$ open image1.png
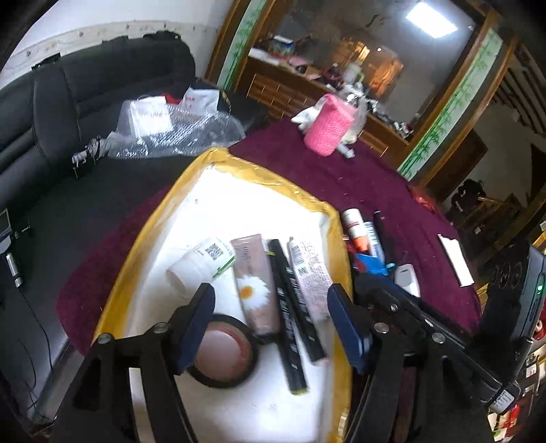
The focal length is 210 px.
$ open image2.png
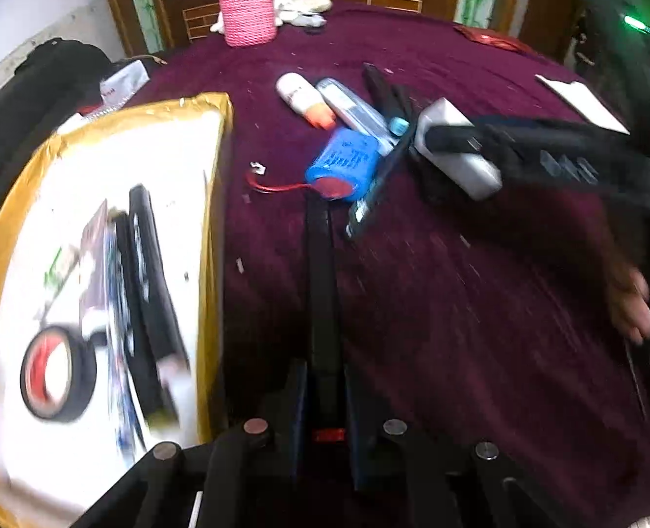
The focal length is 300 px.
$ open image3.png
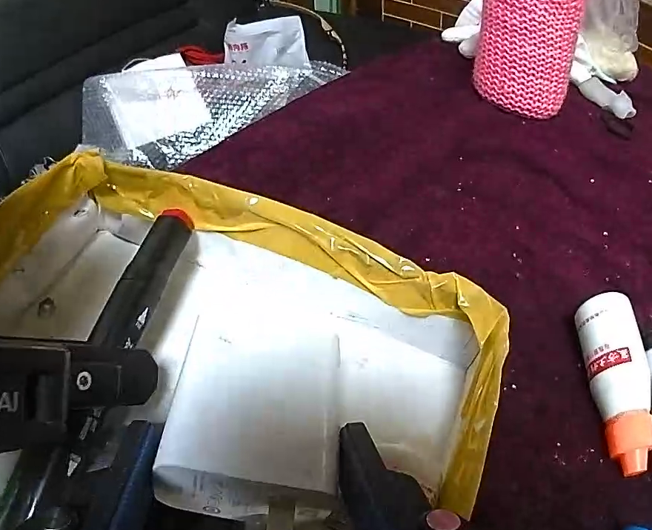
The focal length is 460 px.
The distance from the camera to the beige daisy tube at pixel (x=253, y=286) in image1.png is 178 mm.
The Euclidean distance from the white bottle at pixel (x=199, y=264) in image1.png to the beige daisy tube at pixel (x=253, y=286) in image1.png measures 51 mm.
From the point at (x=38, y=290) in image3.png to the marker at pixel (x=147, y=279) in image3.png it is 61 mm.
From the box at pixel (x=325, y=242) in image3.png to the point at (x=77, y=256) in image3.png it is 111 mm.
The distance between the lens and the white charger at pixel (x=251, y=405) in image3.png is 107 mm.
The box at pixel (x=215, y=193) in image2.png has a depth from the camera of 145 mm.
